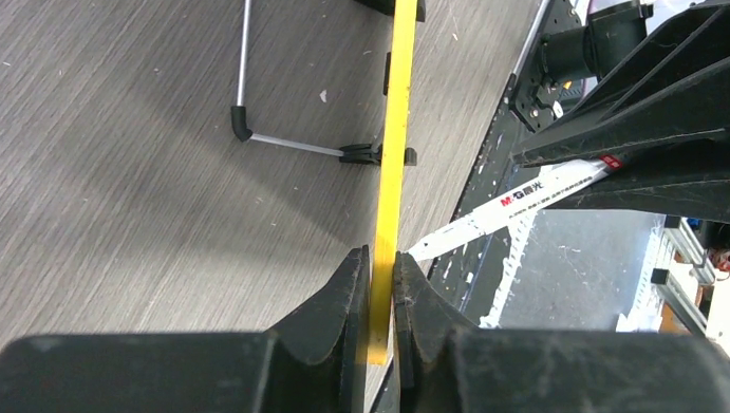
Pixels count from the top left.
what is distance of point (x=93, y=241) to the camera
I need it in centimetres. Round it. 29 centimetres.
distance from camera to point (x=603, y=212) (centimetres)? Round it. 68 centimetres.
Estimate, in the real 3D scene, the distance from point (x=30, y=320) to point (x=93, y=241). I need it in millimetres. 55 millimetres.
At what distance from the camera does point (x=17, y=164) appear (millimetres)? 270 millimetres.
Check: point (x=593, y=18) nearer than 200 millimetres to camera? No.
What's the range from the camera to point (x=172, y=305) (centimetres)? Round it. 32 centimetres.
